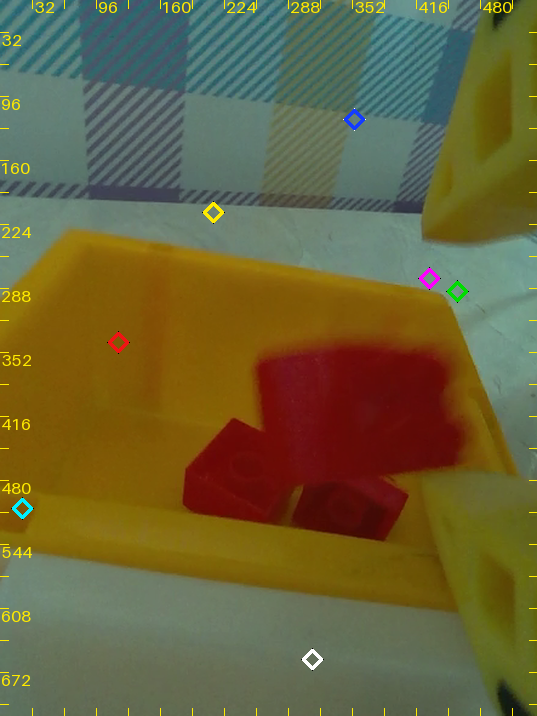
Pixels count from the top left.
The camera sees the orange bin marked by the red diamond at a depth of 7 inches.
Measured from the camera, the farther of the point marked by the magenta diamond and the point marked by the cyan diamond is the point marked by the magenta diamond.
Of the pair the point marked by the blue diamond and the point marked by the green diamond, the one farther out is the point marked by the blue diamond.
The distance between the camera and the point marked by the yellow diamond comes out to 16 inches.
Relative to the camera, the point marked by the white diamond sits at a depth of 3 inches.
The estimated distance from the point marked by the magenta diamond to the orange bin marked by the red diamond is 11 inches.
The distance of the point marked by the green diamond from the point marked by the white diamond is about 14 inches.
